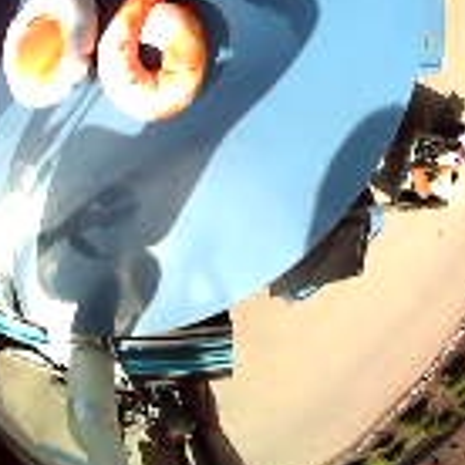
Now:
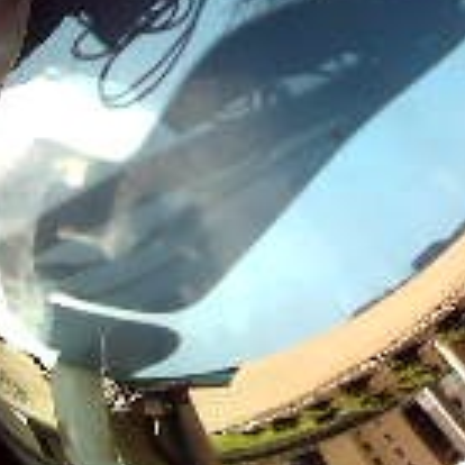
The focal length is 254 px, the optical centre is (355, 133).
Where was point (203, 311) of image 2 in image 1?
[178, 229]
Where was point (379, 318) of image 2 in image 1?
[412, 337]
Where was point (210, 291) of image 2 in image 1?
[180, 206]
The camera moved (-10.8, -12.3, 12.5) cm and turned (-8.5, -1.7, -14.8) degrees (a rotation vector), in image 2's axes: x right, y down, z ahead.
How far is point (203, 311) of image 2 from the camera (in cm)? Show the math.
In image 1: (178, 229)
Lens distortion: too large to triangulate
Depth: about 15.6 cm
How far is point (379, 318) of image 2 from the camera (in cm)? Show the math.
In image 1: (412, 337)
Lens distortion: too large to triangulate
Depth: about 208.5 cm
